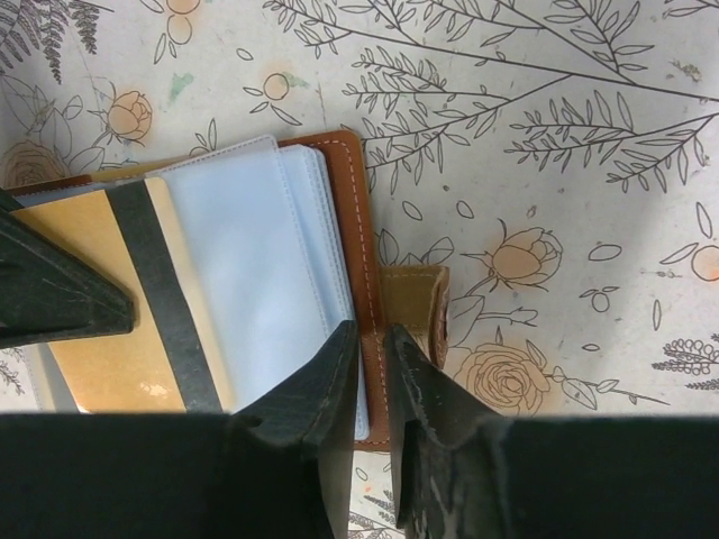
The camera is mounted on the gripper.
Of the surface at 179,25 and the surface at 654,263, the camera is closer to the surface at 654,263.
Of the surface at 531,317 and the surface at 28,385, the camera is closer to the surface at 531,317.
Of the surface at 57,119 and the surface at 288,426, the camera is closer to the surface at 288,426.
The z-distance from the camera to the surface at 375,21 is 0.138 meters.
